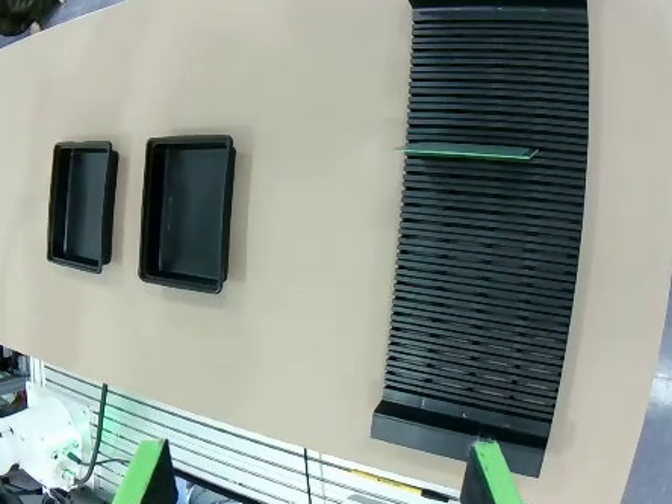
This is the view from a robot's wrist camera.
(1) the depth at the surface at (533, 103)? Tell me briefly.
Solution: It's roughly 18.8 in from the lens.
(2) the depth at the surface at (112, 308)? Tell me briefly.
Solution: It's roughly 29.9 in from the lens.
(3) the depth at the surface at (373, 354)? Tell me briefly.
Solution: It's roughly 23.0 in from the lens.
(4) the depth at the surface at (56, 179)? Tell me briefly.
Solution: It's roughly 30.3 in from the lens.
(5) the depth at the surface at (323, 55)? Tell me briefly.
Solution: It's roughly 23.3 in from the lens.
